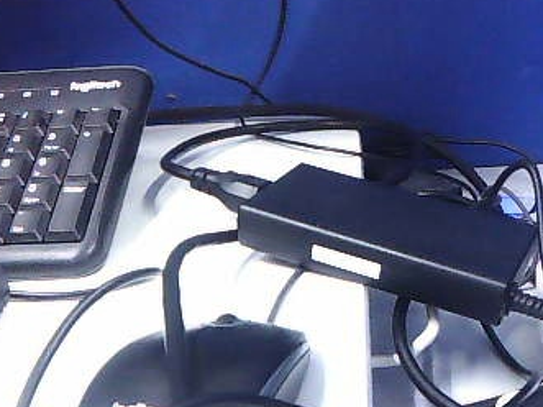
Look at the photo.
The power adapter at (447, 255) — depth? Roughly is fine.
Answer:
32 centimetres
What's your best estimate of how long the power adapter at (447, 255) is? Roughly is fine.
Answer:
13 centimetres
